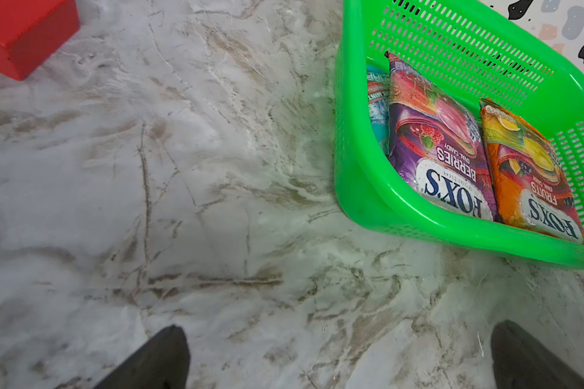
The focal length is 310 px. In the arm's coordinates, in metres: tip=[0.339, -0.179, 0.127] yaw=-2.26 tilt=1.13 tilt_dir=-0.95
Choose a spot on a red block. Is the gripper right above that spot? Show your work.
Red block: at (18, 20)
Going straight down, the gripper lands at: (244, 361)
Gap right in the picture ~ -0.159 m
Gap up in the picture ~ 0.152 m
Picture right, in the arm's axes = (cos(yaw), sin(yaw)) = (cos(-2.26), sin(-2.26)) = (-0.636, -0.772)
Picture up, in the arm's axes = (-sin(yaw), cos(yaw)) = (0.772, -0.636)
Move = gap right * picture right + gap up * picture up = -0.159 * (-0.636, -0.772) + 0.152 * (0.772, -0.636) = (0.218, 0.026) m
Goal = tip + move = (0.339, -0.179) + (0.218, 0.026) = (0.557, -0.153) m
Distance to move = sqrt(0.218**2 + 0.026**2) = 0.220 m
Lined up (within 0.02 m)? 0.220 >= 0.02, so no
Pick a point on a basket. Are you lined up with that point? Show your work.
Basket: at (411, 14)
Going straight down, the gripper lands at: (244, 361)
Gap right in the picture ~ 0.107 m
Gap up in the picture ~ 0.285 m
Picture right, in the arm's axes = (cos(yaw), sin(yaw)) = (cos(-2.26), sin(-2.26)) = (-0.636, -0.772)
Picture up, in the arm's axes = (-sin(yaw), cos(yaw)) = (0.772, -0.636)
Move = gap right * picture right + gap up * picture up = 0.107 * (-0.636, -0.772) + 0.285 * (0.772, -0.636) = (0.152, -0.264) m
Goal = tip + move = (0.339, -0.179) + (0.152, -0.264) = (0.491, -0.443) m
Distance to move = sqrt(0.152**2 + (-0.264)**2) = 0.305 m
Lined up (within 0.02 m)? 0.305 >= 0.02, so no
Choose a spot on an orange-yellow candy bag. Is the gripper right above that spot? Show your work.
Orange-yellow candy bag: at (536, 201)
Going straight down, the gripper lands at: (244, 361)
Gap right in the picture ~ 0.237 m
Gap up in the picture ~ 0.121 m
Picture right, in the arm's axes = (cos(yaw), sin(yaw)) = (cos(-2.26), sin(-2.26)) = (-0.636, -0.772)
Picture up, in the arm's axes = (-sin(yaw), cos(yaw)) = (0.772, -0.636)
Move = gap right * picture right + gap up * picture up = 0.237 * (-0.636, -0.772) + 0.121 * (0.772, -0.636) = (-0.057, -0.260) m
Goal = tip + move = (0.339, -0.179) + (-0.057, -0.260) = (0.282, -0.439) m
Distance to move = sqrt((-0.057)**2 + (-0.260)**2) = 0.266 m
Lined up (within 0.02 m)? 0.266 >= 0.02, so no
